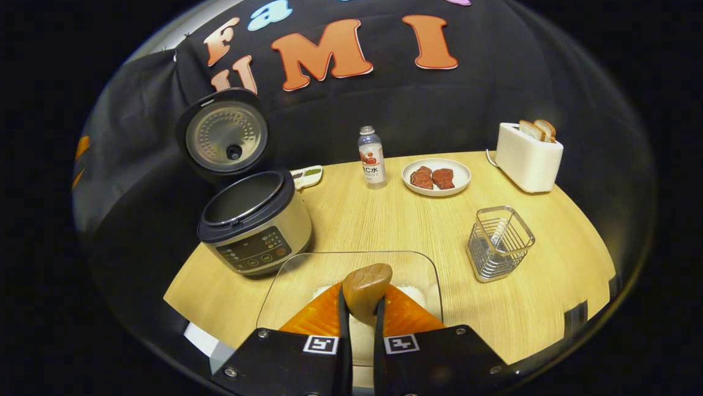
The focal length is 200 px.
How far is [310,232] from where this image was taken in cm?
41.1

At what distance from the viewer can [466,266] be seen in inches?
10.83

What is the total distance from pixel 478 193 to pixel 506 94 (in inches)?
19.88

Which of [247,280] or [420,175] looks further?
[420,175]

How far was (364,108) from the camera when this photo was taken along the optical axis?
2.182 feet

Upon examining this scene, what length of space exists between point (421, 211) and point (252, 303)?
1.442 ft

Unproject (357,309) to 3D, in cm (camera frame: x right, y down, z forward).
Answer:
(0.3, 8.4, 11.1)

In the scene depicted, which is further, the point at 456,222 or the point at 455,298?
the point at 456,222

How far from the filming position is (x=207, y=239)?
27.5 centimetres

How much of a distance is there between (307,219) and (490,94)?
78.8 cm

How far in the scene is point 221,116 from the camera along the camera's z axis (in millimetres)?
321

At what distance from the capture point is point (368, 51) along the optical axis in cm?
50.1

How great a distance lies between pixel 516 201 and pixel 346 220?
44.0 centimetres

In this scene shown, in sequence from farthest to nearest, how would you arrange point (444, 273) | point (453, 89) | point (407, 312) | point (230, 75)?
point (230, 75)
point (453, 89)
point (444, 273)
point (407, 312)

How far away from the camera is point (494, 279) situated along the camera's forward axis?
0.224m

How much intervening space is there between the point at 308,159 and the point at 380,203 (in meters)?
0.511

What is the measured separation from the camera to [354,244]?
15.57 inches

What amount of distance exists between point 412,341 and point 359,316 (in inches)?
2.25

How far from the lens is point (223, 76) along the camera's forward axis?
61.4 cm

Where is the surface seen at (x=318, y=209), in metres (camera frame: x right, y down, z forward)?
(-0.093, 0.036, 0.548)

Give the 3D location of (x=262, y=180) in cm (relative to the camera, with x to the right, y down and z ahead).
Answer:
(-21.4, -4.7, 43.6)

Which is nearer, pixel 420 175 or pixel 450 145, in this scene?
pixel 420 175

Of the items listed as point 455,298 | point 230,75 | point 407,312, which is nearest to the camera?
point 407,312
